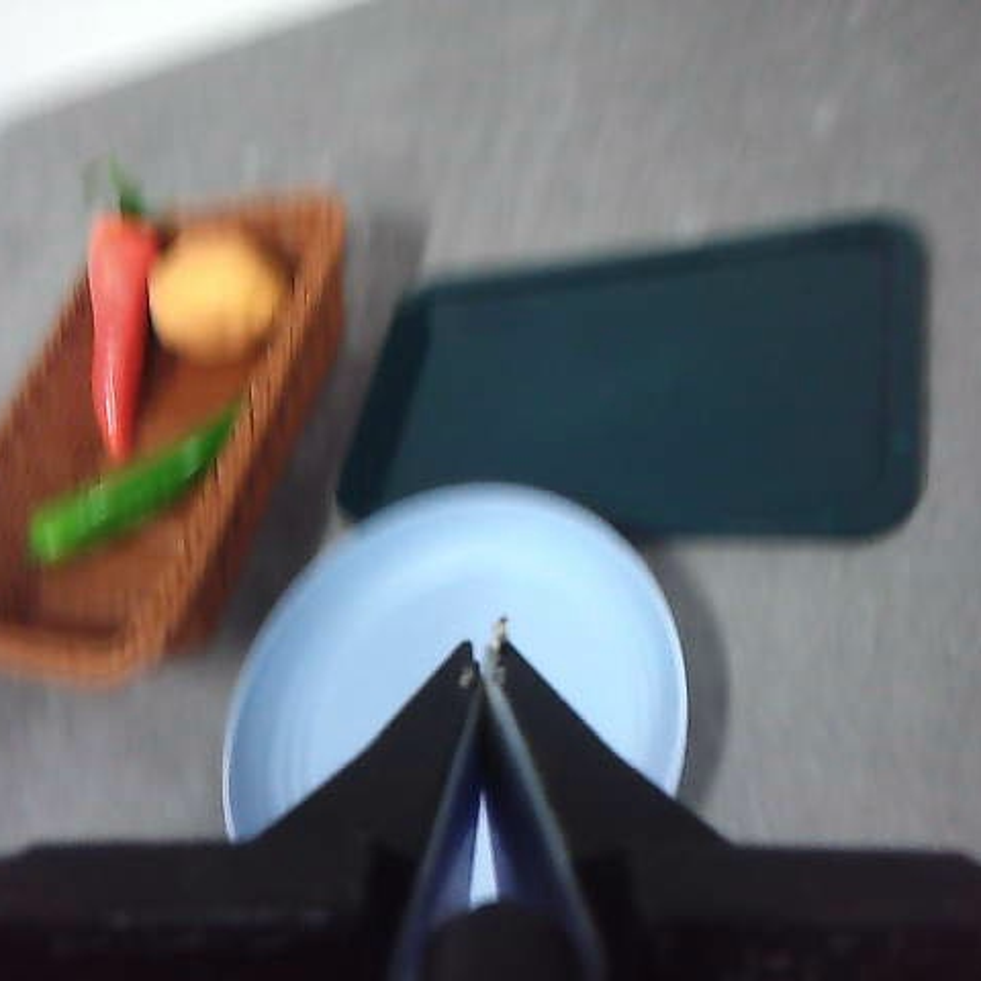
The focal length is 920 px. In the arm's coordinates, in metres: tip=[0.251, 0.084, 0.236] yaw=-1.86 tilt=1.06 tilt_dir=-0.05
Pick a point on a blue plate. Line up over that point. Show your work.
Blue plate: at (346, 695)
Where the gripper would land: (747, 954)
Gap right in the image ≈ -0.160 m
Gap up in the image ≈ 0.116 m
Image right, in the arm's axes = (cos(yaw), sin(yaw)) = (cos(-1.86), sin(-1.86)) = (-0.285, -0.958)
Image up, in the arm's axes = (-sin(yaw), cos(yaw)) = (0.958, -0.285)
Move = gap right × image right + gap up × image up = -0.160 × (-0.285, -0.958) + 0.116 × (0.958, -0.285) = (0.157, 0.120) m
New position = tip + move = (0.251, 0.084) + (0.157, 0.120) = (0.408, 0.204) m
Distance to move = √(0.157² + 0.120²) = 0.198 m
Lined up to begin with (within 0.02 m)? 0.198 ≥ 0.02, so no
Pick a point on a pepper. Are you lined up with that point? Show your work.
Pepper: at (133, 493)
Where the gripper would land: (747, 954)
Gap right in the image ≈ -0.278 m
Gap up in the image ≈ 0.234 m
Image right, in the arm's axes = (cos(yaw), sin(yaw)) = (cos(-1.86), sin(-1.86)) = (-0.285, -0.958)
Image up, in the arm's axes = (-sin(yaw), cos(yaw)) = (0.958, -0.285)
Move = gap right × image right + gap up × image up = -0.278 × (-0.285, -0.958) + 0.234 × (0.958, -0.285) = (0.303, 0.200) m
New position = tip + move = (0.251, 0.084) + (0.303, 0.200) = (0.554, 0.284) m
Distance to move = √(0.303² + 0.200²) = 0.363 m
Lined up (within 0.02 m)? 0.363 ≥ 0.02, so no
